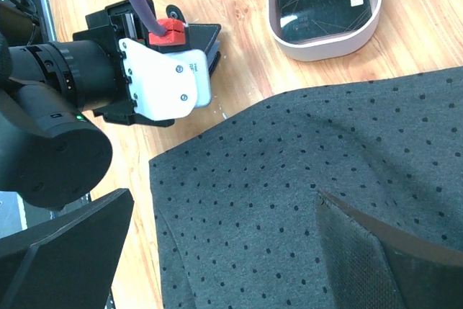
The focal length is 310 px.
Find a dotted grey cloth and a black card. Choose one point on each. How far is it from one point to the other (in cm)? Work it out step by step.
Dotted grey cloth: pixel (415, 144), depth ~ 25.6 cm
Black card: pixel (325, 9), depth ~ 30.5 cm
Difference across the image ~ 14.8 cm
Depth difference = 30.5 - 25.6 = 4.9 cm
Straight-line distance = sqrt(difference across the image**2 + depth difference**2) = sqrt(14.8**2 + 4.9**2) = 15.6 cm
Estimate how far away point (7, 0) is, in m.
0.52
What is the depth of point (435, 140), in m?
0.25
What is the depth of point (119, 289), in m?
0.37
